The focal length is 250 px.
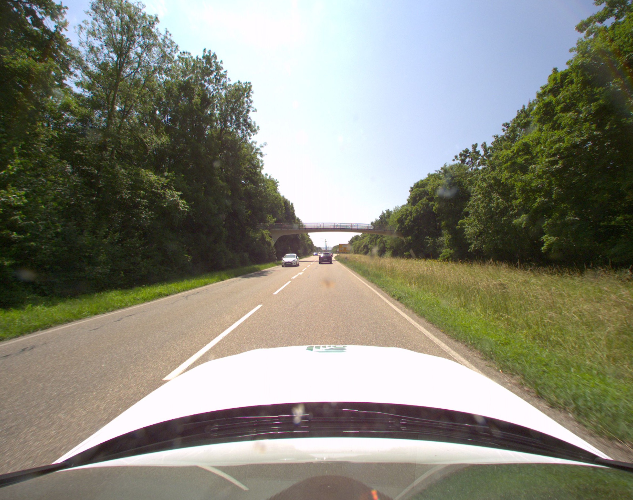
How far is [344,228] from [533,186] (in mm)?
33764

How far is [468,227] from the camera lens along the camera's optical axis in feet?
86.7

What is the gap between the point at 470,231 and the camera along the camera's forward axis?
79.6 ft

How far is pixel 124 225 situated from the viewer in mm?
15594

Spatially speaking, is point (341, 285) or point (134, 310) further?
point (341, 285)

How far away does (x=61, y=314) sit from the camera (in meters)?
6.09

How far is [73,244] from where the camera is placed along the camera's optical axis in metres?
10.0

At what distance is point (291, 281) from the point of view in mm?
13608

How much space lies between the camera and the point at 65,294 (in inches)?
377

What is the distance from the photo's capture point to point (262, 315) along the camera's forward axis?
6.27 meters

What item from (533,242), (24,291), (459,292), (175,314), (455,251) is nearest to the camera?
(175,314)

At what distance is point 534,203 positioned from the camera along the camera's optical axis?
43.4ft

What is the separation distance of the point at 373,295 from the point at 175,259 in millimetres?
14003

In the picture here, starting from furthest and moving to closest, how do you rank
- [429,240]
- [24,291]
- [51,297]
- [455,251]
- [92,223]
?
[429,240] > [455,251] > [92,223] > [51,297] > [24,291]

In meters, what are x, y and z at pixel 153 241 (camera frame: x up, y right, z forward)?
(0.47, -9.21, 14.35)

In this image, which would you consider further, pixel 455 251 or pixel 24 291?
pixel 455 251

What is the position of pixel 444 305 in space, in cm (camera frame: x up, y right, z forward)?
(-146, 340, 649)

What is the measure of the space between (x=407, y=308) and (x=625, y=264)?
20578 millimetres

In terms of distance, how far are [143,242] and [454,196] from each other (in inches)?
1315

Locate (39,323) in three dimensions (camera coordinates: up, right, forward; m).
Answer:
(-1.56, -5.92, 5.49)

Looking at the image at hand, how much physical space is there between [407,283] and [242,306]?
754 cm

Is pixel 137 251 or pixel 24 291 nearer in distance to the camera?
pixel 24 291

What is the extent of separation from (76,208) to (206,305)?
35.9ft
